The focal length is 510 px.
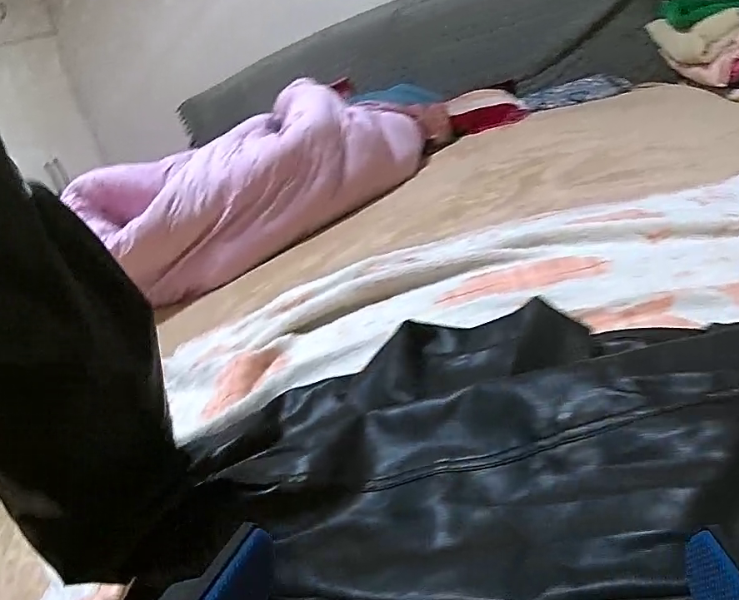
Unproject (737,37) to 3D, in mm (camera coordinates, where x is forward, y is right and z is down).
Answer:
(1072, 995, -850)

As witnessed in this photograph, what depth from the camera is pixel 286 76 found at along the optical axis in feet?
6.780

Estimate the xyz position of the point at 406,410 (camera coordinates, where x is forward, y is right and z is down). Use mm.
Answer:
(332, 24, 73)

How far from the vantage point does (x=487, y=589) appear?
20.5cm

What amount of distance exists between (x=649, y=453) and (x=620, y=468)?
0.67 inches

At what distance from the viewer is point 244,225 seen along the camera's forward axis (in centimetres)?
107.6

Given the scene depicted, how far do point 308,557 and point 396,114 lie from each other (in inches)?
51.28

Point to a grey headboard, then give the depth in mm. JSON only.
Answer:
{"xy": [451, 27], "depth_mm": 1802}

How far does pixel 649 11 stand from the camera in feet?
4.909

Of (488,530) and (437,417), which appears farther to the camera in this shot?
(437,417)

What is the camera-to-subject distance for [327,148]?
1104mm

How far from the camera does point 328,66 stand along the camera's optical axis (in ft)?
6.552

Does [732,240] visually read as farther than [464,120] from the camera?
No

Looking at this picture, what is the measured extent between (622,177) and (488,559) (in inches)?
26.59

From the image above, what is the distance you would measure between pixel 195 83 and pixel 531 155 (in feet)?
6.377

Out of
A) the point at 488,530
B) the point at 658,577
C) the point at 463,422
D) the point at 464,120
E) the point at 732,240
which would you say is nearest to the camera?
the point at 658,577

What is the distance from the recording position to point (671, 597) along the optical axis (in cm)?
15.3

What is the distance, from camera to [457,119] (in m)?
1.602

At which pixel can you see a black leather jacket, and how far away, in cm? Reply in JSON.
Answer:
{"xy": [536, 509], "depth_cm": 23.4}
